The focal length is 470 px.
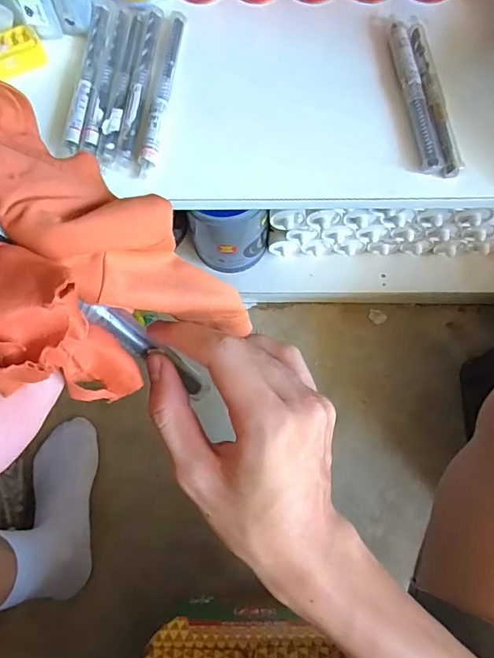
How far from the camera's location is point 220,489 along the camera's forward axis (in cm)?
22.4

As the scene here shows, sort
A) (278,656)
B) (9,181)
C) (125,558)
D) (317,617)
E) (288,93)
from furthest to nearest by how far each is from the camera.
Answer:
(125,558)
(288,93)
(278,656)
(317,617)
(9,181)

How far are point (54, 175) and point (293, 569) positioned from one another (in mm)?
210

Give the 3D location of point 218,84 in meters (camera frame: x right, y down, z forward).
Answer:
(-0.032, -0.277, 0.535)

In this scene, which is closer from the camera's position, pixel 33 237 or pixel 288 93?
pixel 33 237

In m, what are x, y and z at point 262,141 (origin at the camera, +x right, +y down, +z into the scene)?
(0.019, -0.224, 0.566)

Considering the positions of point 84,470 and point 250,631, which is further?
point 84,470

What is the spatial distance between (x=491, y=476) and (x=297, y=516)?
19.0cm

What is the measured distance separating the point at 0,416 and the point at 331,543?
0.561 feet

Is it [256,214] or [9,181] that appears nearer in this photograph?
[9,181]

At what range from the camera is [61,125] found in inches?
17.37

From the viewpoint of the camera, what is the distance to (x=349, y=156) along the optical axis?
0.547 m

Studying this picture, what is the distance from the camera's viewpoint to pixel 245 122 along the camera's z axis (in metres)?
0.558

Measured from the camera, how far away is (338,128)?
0.542m

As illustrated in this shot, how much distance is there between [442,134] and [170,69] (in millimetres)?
261

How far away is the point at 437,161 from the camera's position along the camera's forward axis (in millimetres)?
419

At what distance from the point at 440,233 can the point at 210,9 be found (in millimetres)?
405

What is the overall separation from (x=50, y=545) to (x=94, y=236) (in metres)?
0.538

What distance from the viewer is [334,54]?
0.511 m

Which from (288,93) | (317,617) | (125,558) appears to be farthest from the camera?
(125,558)

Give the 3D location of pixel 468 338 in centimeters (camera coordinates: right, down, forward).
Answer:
(36.0, 1.6, 76.8)

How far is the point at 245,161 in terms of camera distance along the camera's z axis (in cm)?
57.5

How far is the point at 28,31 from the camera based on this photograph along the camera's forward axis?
0.448m
